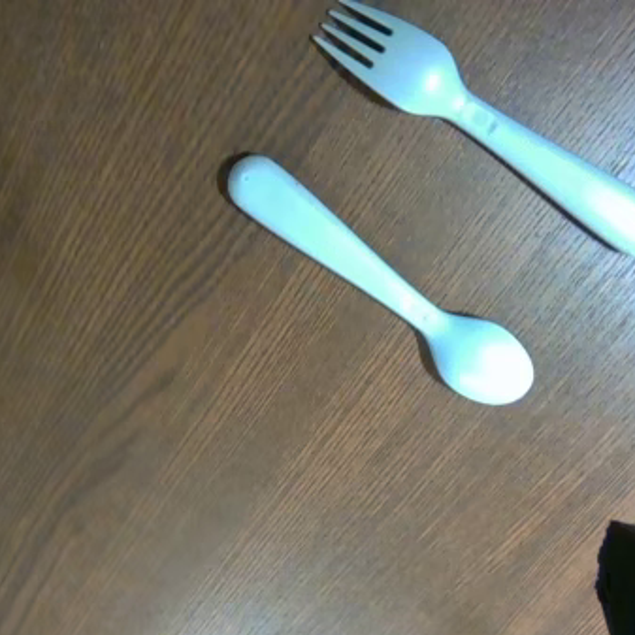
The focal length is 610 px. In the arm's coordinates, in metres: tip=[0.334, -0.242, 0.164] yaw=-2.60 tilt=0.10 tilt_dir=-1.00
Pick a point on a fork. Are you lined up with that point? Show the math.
Fork: at (402, 63)
Going straight down, the gripper lands at: (277, 285)
Error right in the image ≈ 0.045 m
Error up in the image ≈ 0.086 m
Image right, in the arm's axes = (cos(yaw), sin(yaw)) = (cos(-2.60), sin(-2.60)) = (-0.857, -0.516)
Image up, in the arm's axes = (-sin(yaw), cos(yaw)) = (0.516, -0.857)
Move = error right * image right + error up * image up = 0.045 * (-0.857, -0.516) + 0.086 * (0.516, -0.857) = (0.006, -0.097) m
Target = tip + move = (0.334, -0.242) + (0.006, -0.097) = (0.340, -0.339) m
Distance to move = sqrt(0.006^2 + (-0.097)^2) = 0.097 m
Lined up (within 0.02 m)? 0.097 >= 0.02, so no
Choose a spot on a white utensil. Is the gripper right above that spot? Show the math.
White utensil: at (481, 358)
Going straight down, the gripper lands at: (277, 285)
Error right in the image ≈ 0.087 m
Error up in the image ≈ -0.029 m
Image right, in the arm's axes = (cos(yaw), sin(yaw)) = (cos(-2.60), sin(-2.60)) = (-0.857, -0.516)
Image up, in the arm's axes = (-sin(yaw), cos(yaw)) = (0.516, -0.857)
Move = error right * image right + error up * image up = 0.087 * (-0.857, -0.516) + (-0.029) * (0.516, -0.857) = (-0.090, -0.020) m
Target = tip + move = (0.334, -0.242) + (-0.090, -0.020) = (0.244, -0.262) m
Distance to move = sqrt((-0.090)^2 + (-0.020)^2) = 0.092 m
Lined up (within 0.02 m)? 0.092 >= 0.02, so no
